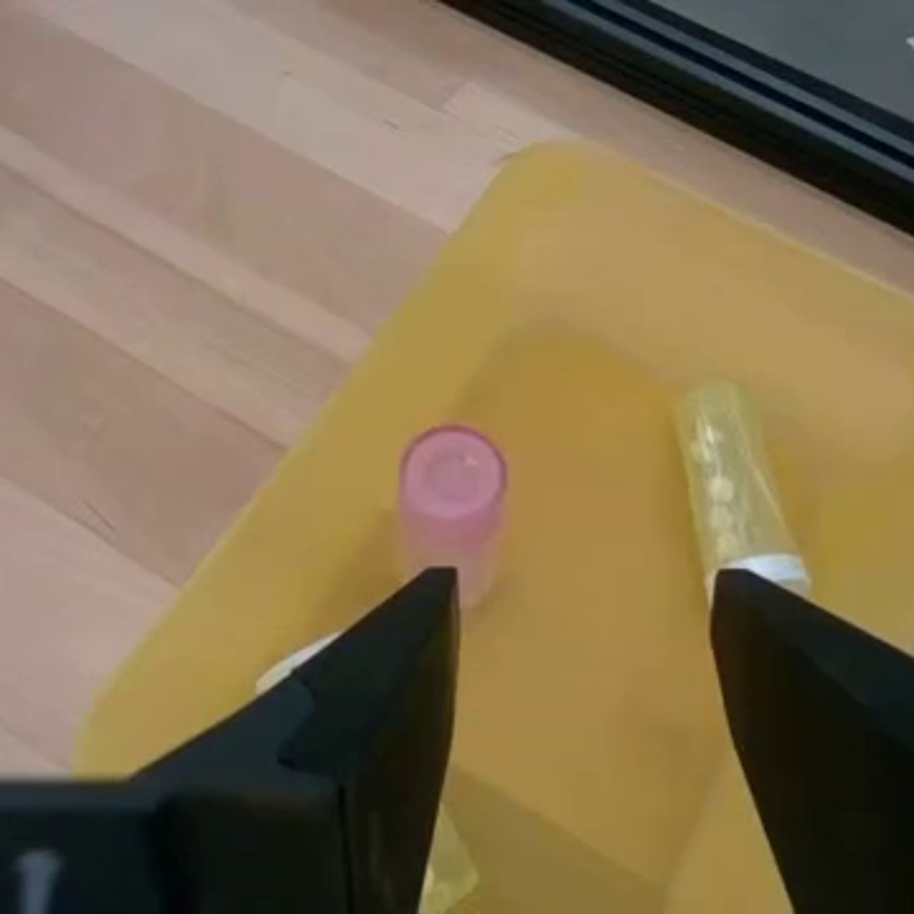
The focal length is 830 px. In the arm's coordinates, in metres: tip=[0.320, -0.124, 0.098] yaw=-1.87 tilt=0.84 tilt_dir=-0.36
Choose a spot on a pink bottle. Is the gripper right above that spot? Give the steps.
Pink bottle: pixel (453, 483)
Spot straight below the gripper: (527, 734)
Error right in the picture ~ -0.021 m
Error up in the picture ~ 0.040 m
Picture right, in the arm's axes = (cos(yaw), sin(yaw)) = (cos(-1.87), sin(-1.87)) = (-0.295, -0.956)
Picture up, in the arm's axes = (-sin(yaw), cos(yaw)) = (0.956, -0.295)
Move = error right * picture right + error up * picture up = -0.021 * (-0.295, -0.956) + 0.040 * (0.956, -0.295) = (0.044, 0.008) m
Target = tip + move = (0.320, -0.124) + (0.044, 0.008) = (0.364, -0.116) m
Distance to move = sqrt(0.044**2 + 0.008**2) = 0.045 m
Lined up (within 0.02 m)? 0.045 >= 0.02, so no
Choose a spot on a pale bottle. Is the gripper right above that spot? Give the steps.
Pale bottle: pixel (737, 488)
Spot straight below the gripper: (527, 734)
Error right in the picture ~ 0.057 m
Error up in the picture ~ 0.065 m
Picture right, in the arm's axes = (cos(yaw), sin(yaw)) = (cos(-1.87), sin(-1.87)) = (-0.295, -0.956)
Picture up, in the arm's axes = (-sin(yaw), cos(yaw)) = (0.956, -0.295)
Move = error right * picture right + error up * picture up = 0.057 * (-0.295, -0.956) + 0.065 * (0.956, -0.295) = (0.045, -0.074) m
Target = tip + move = (0.320, -0.124) + (0.045, -0.074) = (0.365, -0.198) m
Distance to move = sqrt(0.045**2 + (-0.074)**2) = 0.087 m
Lined up (within 0.02 m)? 0.087 >= 0.02, so no
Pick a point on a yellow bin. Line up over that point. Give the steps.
Yellow bin: pixel (900, 410)
Spot straight below the gripper: (527, 734)
Error right in the picture ~ 0.116 m
Error up in the picture ~ 0.098 m
Picture right, in the arm's axes = (cos(yaw), sin(yaw)) = (cos(-1.87), sin(-1.87)) = (-0.295, -0.956)
Picture up, in the arm's axes = (-sin(yaw), cos(yaw)) = (0.956, -0.295)
Move = error right * picture right + error up * picture up = 0.116 * (-0.295, -0.956) + 0.098 * (0.956, -0.295) = (0.059, -0.140) m
Target = tip + move = (0.320, -0.124) + (0.059, -0.140) = (0.379, -0.264) m
Distance to move = sqrt(0.059**2 + (-0.140)**2) = 0.152 m
Lined up already (within 0.02 m)? 0.152 >= 0.02, so no
